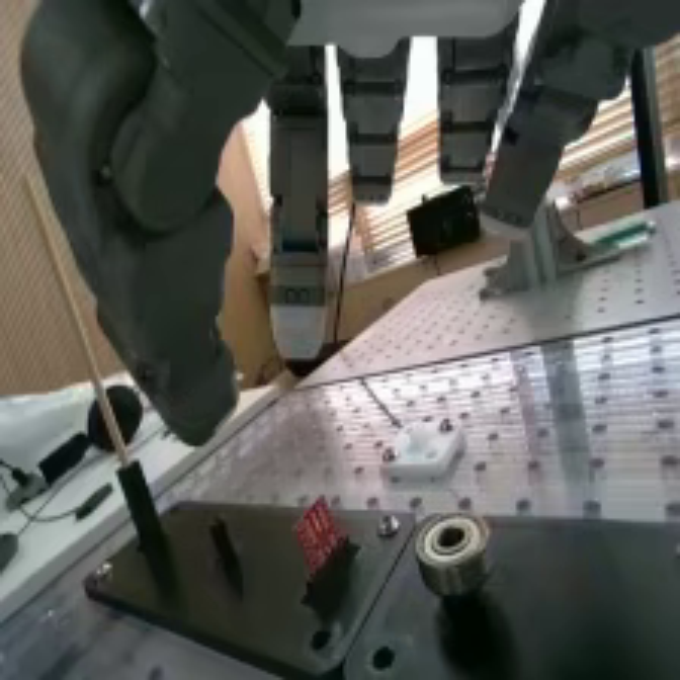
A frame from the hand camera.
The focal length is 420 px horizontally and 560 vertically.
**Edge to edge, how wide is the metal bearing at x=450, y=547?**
20 mm

